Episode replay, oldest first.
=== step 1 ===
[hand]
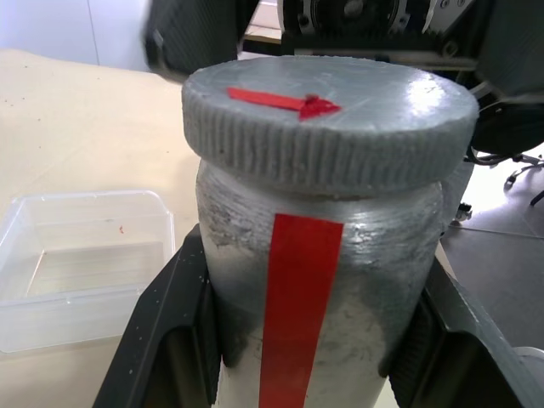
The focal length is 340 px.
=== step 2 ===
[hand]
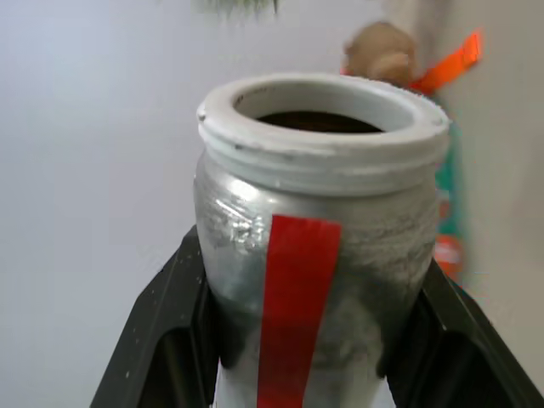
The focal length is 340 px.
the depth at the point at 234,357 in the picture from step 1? 69 mm
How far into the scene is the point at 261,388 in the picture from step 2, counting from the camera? 67 mm
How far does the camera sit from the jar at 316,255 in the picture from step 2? 53 mm
